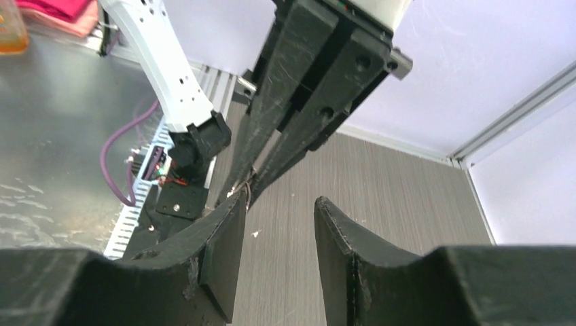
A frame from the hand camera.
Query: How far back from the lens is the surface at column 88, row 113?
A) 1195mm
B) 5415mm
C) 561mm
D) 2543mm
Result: C
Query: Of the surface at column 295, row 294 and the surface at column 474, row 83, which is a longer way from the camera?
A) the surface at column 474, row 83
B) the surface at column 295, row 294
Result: A
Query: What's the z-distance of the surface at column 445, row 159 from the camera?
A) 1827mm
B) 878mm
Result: B
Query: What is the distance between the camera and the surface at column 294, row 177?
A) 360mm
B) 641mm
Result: B
